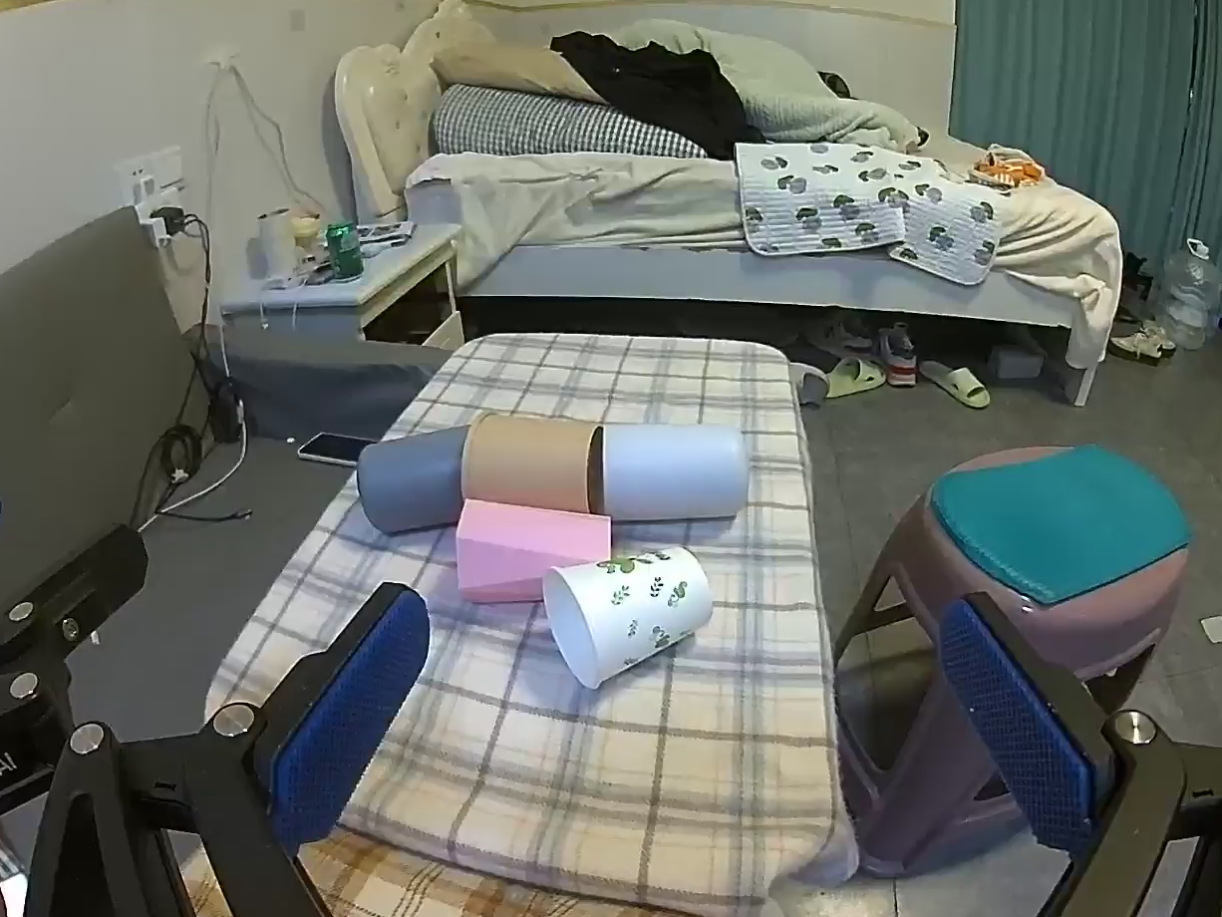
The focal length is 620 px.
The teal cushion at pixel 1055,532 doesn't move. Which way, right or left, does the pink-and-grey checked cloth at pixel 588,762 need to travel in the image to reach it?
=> right
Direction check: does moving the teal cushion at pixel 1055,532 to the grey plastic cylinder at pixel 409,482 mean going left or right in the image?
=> left
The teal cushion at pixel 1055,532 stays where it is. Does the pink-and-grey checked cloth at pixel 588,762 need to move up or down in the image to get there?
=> up
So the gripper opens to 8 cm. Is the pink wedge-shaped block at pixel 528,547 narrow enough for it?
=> yep
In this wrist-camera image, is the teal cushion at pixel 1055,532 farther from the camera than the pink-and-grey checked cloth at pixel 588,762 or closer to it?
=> farther
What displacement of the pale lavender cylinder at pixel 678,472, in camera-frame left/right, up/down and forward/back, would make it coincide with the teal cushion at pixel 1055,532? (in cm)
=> right by 35.3 cm, then down by 7.1 cm, then forward by 7.5 cm
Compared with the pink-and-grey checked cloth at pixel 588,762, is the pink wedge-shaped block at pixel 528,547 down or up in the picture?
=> up
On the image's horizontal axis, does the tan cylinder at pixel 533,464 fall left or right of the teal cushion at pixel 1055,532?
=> left
